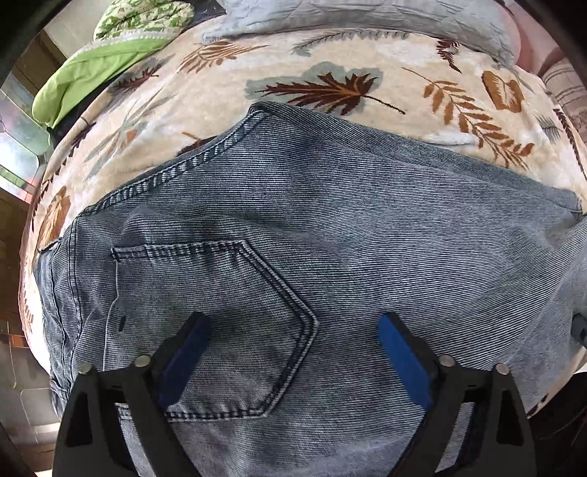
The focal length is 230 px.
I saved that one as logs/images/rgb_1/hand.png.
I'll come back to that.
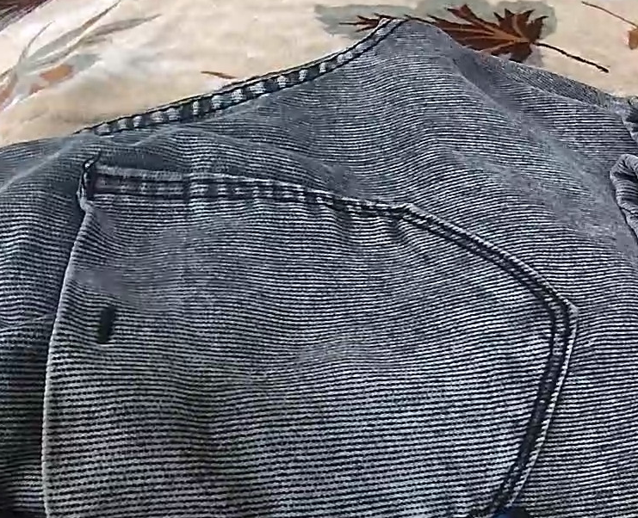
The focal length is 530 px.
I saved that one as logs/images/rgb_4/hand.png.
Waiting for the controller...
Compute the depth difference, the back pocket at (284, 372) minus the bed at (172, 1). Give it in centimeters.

Around -20.2 centimetres

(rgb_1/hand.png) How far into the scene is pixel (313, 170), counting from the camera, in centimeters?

Around 12.5 centimetres

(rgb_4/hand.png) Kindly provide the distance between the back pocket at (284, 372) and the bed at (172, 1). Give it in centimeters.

Around 29.6 centimetres

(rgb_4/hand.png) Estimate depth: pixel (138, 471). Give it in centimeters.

Around 8.8 centimetres

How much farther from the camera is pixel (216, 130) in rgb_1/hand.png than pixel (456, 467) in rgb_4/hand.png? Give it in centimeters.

6.9 centimetres

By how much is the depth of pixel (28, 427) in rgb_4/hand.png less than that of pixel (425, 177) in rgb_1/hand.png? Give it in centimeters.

3.1 centimetres

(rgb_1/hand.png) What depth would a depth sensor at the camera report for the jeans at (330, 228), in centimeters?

Around 11.9 centimetres

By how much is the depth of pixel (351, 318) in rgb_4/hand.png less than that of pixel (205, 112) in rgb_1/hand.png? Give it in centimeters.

5.7 centimetres

